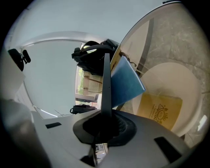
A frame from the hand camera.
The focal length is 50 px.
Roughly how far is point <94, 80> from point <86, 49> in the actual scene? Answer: 33.1 cm.
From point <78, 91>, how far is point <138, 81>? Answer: 93.7 cm.
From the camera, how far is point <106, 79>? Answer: 10.8 cm.
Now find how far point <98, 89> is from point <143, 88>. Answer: 54.5 cm.
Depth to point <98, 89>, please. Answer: 60.5 cm.
